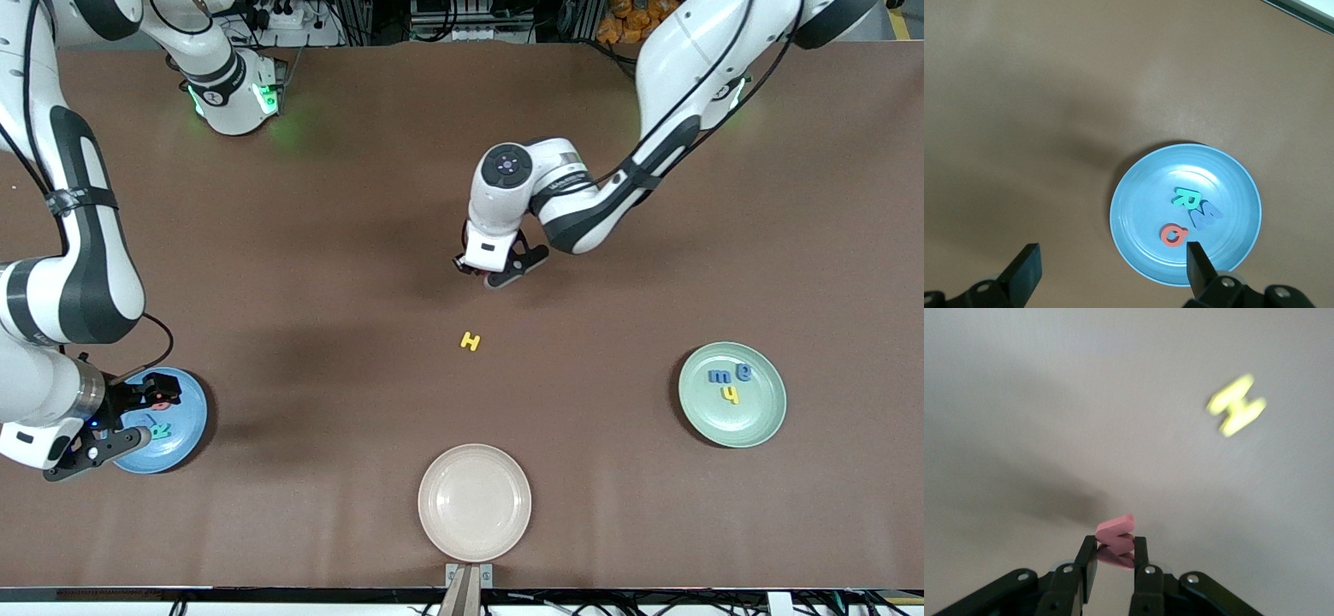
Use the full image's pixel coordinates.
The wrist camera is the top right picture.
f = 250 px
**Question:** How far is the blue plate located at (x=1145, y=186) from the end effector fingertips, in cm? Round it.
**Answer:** ~17 cm

